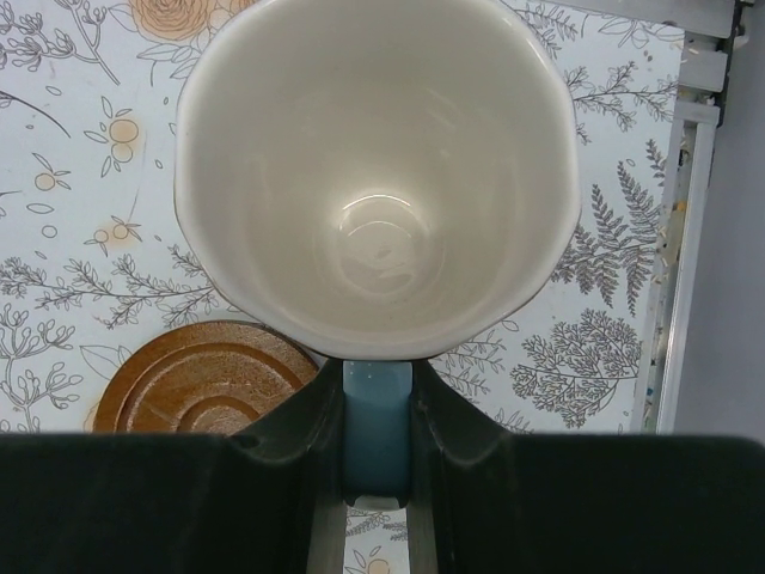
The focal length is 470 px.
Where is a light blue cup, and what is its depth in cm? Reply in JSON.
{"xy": [377, 179], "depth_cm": 13.6}
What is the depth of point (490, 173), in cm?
11.5
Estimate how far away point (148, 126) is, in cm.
21.5
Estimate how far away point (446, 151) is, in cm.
12.3
